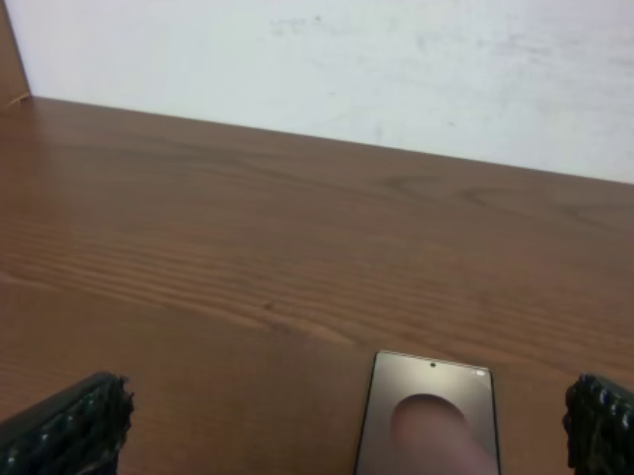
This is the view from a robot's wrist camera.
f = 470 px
depth of the spot at pixel column 45, row 472 - 0.07m.
depth of the spot at pixel column 192, row 442 - 0.26m.
depth of the spot at pixel column 130, row 53 - 0.62m.
depth of the spot at pixel column 348, row 76 - 0.57m.
